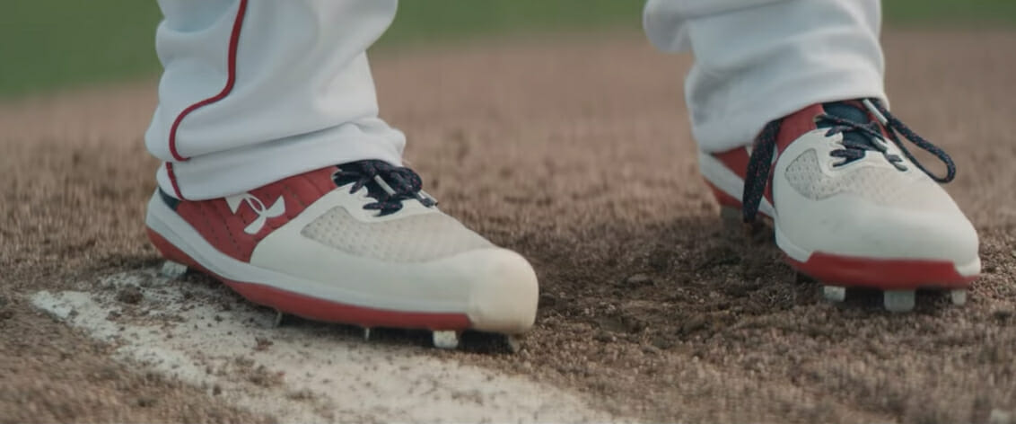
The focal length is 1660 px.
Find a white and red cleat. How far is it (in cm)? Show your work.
Position in the image: (351, 252)
Edges: (149, 216), (537, 289)
Apparent span = √((537 - 149)² + (289 - 216)²) = 395 px
Real span ≈ 29.0 cm
Depth = focal length × real span / apparent span = 1660 × 29.0 / 395 = 121.9 cm
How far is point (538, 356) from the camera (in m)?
1.206
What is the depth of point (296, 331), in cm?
123.5
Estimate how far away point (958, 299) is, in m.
1.221
